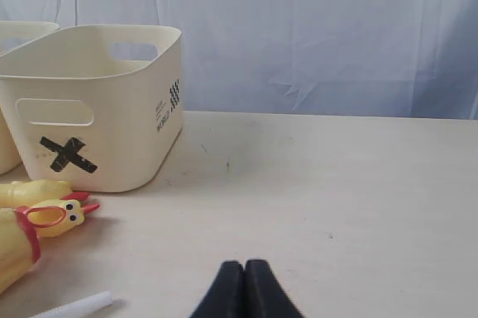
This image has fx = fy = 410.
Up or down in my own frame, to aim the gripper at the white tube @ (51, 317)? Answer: down
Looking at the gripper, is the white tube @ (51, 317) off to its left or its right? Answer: left
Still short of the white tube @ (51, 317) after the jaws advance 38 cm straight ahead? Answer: no
